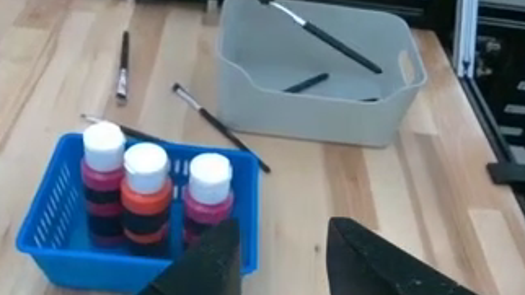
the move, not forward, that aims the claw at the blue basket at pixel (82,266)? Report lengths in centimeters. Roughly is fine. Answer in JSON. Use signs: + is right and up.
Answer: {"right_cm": -11, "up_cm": -13}
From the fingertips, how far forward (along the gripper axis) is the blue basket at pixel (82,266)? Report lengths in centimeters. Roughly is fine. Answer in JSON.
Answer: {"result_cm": 20}
